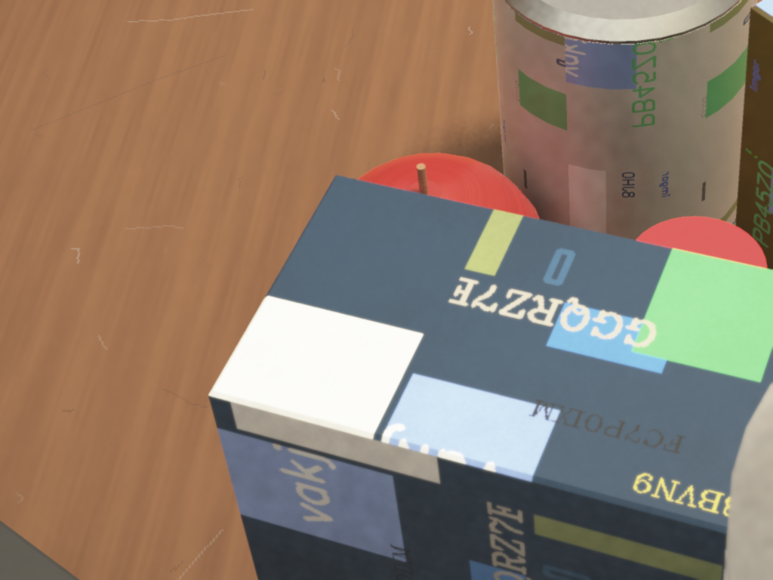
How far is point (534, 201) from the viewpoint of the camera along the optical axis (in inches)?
21.15

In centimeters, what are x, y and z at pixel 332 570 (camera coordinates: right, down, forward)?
(-1.1, 5.6, 36.0)

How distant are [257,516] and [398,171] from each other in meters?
0.178

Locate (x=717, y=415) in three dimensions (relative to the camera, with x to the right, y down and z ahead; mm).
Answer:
(58, 22, 314)

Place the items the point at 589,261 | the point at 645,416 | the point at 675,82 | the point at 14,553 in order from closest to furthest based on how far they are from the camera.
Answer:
the point at 645,416
the point at 589,261
the point at 14,553
the point at 675,82

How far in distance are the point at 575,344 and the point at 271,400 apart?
5.6 centimetres

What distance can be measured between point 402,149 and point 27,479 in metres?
0.171

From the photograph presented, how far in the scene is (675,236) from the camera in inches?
15.51

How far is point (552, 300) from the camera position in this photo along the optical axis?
0.336 metres

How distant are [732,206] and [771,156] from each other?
5.22 inches

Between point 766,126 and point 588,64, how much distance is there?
0.085 m

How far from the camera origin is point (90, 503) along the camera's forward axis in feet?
1.713

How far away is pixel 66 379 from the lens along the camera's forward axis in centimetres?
55.5

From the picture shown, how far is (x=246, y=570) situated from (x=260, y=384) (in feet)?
0.603

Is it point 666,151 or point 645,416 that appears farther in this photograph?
point 666,151

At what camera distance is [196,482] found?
52.3 centimetres

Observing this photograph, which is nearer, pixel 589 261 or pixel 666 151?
pixel 589 261

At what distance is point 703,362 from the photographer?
323mm

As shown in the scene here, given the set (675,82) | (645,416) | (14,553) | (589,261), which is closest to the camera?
(645,416)

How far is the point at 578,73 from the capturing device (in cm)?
48.7

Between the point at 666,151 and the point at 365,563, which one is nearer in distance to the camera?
the point at 365,563

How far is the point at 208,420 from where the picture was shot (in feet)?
1.767

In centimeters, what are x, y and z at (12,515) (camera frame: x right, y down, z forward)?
(-10.8, 6.5, 52.2)
